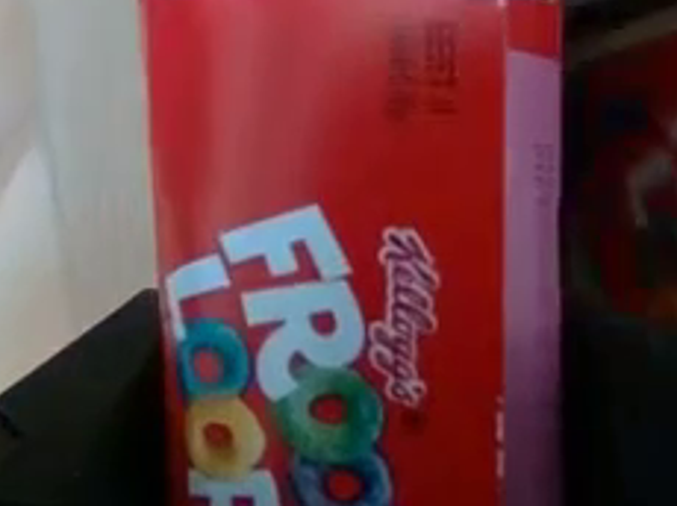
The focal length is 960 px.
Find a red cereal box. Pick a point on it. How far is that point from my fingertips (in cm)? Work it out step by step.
Where the fingertips would meet: pixel (319, 335), depth ≈ 11.0 cm
Red cereal box: pixel (351, 25), depth ≈ 7.7 cm
Ahead = object depth − fingertip depth = 7.7 − 11.0 = -3.3 cm
Right of the fingertips ≈ 0.0 cm
Down from the fingertips ≈ -3.1 cm
Straight-line distance = √(ahead² + right² + down²) = √((-3.3)² + 0.0² + (-3.1)²) = 4.5 cm
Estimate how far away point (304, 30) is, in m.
0.08
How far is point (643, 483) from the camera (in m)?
0.07
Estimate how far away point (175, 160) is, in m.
0.08
